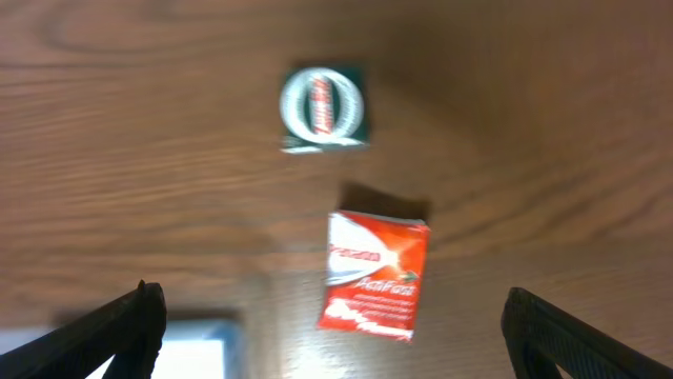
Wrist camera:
Set the gripper width for the packet at (376, 242): how wide is it, in cm? No need to be exact. Number only.
Answer:
6
What's the distance from my viewpoint to the packet at (376, 242), in cm? No need to be exact. Number only.
Answer:
24
